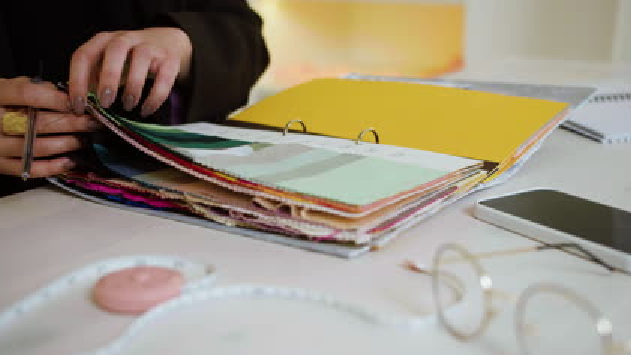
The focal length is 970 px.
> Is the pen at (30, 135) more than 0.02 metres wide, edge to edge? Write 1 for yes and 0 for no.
0
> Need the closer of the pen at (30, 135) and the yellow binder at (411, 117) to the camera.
pen
